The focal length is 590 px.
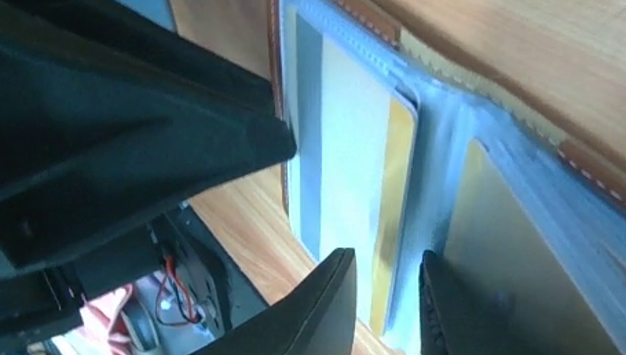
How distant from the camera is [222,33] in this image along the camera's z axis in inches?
8.80

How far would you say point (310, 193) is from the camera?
0.192 meters

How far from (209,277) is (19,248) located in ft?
0.643

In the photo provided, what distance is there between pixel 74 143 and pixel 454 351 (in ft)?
0.390

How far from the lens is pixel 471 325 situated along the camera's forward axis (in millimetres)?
91

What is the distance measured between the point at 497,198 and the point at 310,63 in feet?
0.228

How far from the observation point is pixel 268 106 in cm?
18.9

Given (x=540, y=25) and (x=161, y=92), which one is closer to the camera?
(x=540, y=25)

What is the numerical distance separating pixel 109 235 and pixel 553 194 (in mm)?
120

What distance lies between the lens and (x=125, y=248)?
0.400m

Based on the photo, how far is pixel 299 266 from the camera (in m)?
0.246

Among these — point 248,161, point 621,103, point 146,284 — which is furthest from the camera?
point 146,284

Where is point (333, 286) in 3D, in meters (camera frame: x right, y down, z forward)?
(0.004, 0.021, 0.114)

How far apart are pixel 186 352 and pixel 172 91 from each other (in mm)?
489

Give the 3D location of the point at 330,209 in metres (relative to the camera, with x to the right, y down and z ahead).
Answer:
(0.006, 0.010, 0.182)

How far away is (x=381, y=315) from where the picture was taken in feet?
0.570

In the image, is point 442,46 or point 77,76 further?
point 77,76

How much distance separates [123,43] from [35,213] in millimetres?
51

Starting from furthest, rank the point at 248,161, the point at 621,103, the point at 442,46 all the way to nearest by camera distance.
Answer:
1. the point at 248,161
2. the point at 442,46
3. the point at 621,103

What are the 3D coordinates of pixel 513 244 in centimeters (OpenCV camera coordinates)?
(3.9, 1.3, 11.0)

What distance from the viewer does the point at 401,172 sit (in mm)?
139

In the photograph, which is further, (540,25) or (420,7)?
(420,7)

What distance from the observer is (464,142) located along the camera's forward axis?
116 mm
